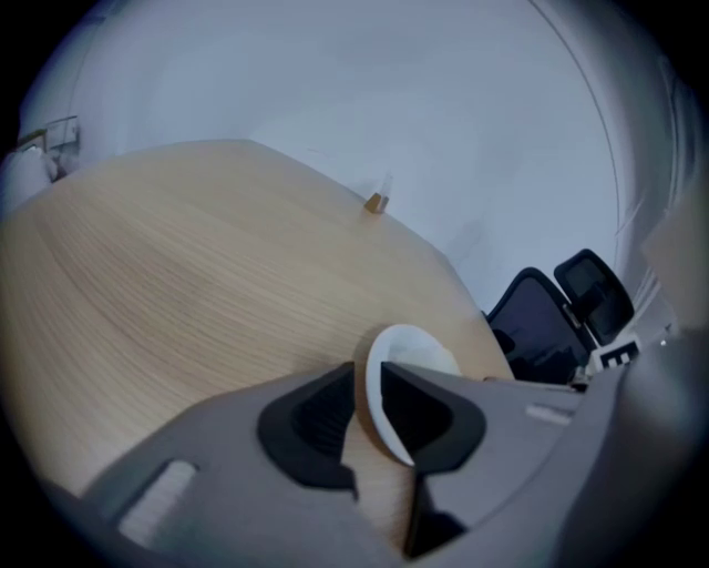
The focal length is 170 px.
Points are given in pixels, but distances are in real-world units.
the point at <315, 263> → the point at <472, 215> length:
28.1 inches.
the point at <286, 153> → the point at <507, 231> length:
39.5 inches.
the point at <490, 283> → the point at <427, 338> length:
36.3 inches.
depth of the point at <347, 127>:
16.6 inches.
